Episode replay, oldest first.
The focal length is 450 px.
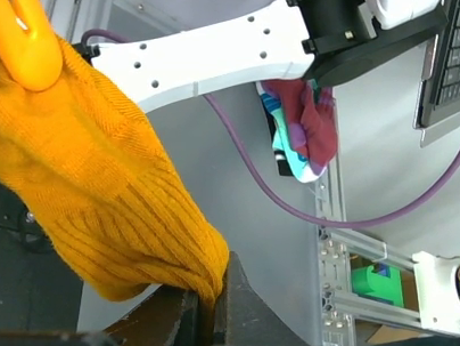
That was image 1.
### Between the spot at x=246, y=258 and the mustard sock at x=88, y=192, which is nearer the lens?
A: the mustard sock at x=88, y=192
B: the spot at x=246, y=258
A

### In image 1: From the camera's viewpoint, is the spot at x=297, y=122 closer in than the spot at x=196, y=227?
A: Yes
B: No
B

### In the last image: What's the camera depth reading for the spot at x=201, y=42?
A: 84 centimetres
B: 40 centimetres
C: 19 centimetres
B

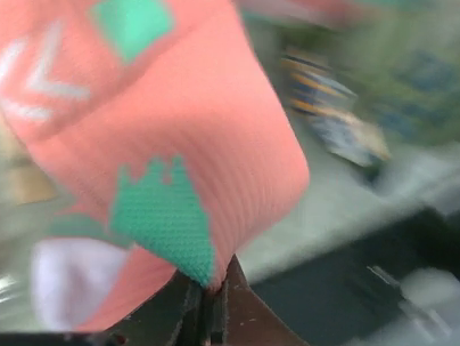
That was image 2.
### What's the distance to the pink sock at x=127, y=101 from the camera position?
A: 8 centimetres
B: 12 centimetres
B

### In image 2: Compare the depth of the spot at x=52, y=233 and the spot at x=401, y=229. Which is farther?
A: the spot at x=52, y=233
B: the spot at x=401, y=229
B

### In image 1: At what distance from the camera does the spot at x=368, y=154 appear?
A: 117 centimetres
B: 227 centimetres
A

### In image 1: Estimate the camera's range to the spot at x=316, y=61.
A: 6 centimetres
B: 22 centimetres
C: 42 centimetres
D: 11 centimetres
C

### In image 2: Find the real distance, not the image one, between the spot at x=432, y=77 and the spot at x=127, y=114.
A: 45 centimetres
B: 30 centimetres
B

